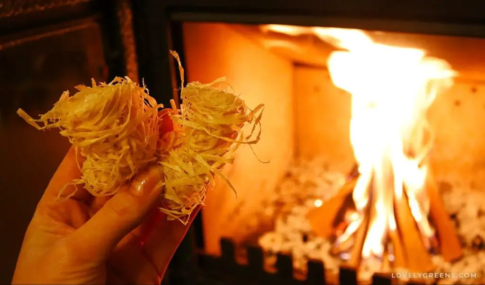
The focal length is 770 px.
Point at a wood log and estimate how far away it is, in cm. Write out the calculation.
Position in the image: (443, 224)
Opposite edges: (428, 173), (453, 261)
Span in the image = sqrt((453 - 428)**2 + (261 - 173)**2) = 91 px
Physical span ~ 16.0 cm
Distance from the camera = focal length * physical span / span in the image = 770 * 16.0 / 91 = 135.4 cm
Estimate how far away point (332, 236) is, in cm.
144.9
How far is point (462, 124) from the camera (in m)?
1.492
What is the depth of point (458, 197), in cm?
149.1
